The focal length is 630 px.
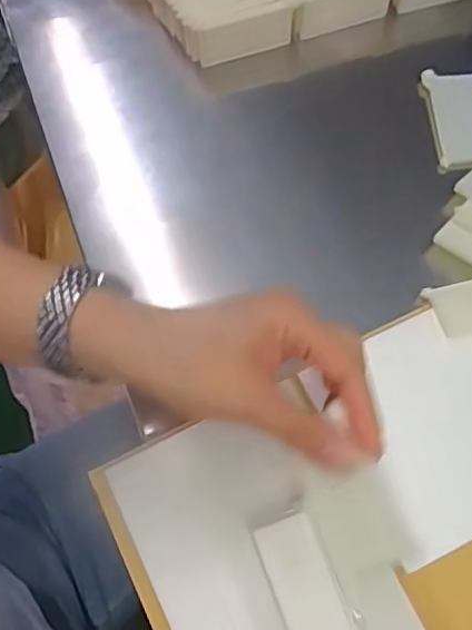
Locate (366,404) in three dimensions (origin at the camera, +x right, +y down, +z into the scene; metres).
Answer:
(0.062, 0.042, 0.293)

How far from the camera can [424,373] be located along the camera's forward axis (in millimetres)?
399

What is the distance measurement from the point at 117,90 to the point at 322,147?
0.159 metres

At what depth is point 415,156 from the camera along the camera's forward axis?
46.3 centimetres

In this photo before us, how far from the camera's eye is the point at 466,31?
21.17 inches

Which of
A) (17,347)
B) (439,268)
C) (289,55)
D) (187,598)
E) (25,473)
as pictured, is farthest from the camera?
(25,473)

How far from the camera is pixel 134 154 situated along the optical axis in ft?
1.515

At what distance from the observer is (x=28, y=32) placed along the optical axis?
0.513m

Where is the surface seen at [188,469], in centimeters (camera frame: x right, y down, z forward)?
(-2.9, 9.6, 38.3)

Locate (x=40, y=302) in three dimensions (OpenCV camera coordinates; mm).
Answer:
(-97, -6, 317)

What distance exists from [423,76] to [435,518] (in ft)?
1.050

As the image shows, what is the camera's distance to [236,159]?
18.62 inches

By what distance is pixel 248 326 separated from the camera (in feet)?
0.945

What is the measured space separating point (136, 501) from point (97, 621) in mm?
234

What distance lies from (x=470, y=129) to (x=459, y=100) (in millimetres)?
27

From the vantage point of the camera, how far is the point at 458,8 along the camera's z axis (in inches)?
20.44

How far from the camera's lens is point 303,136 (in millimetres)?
480

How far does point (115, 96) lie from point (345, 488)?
0.328 meters

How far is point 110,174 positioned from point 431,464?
0.297m

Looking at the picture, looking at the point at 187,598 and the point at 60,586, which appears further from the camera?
the point at 60,586

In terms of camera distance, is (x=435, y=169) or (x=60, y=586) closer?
(x=435, y=169)

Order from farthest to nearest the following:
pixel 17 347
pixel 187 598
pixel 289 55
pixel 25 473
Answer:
pixel 25 473, pixel 289 55, pixel 187 598, pixel 17 347
